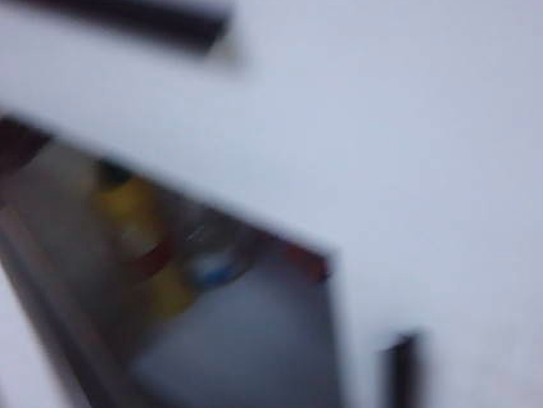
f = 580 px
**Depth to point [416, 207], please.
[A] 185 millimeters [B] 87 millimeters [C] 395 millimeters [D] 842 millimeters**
A

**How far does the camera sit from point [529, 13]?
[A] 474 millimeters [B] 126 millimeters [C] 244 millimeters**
B

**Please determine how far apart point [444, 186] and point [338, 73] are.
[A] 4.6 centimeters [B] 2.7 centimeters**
A

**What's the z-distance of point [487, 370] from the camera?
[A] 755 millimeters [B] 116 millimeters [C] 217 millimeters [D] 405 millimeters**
C

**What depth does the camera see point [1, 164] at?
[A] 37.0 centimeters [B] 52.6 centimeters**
B

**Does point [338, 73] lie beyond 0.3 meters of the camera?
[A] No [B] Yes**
A

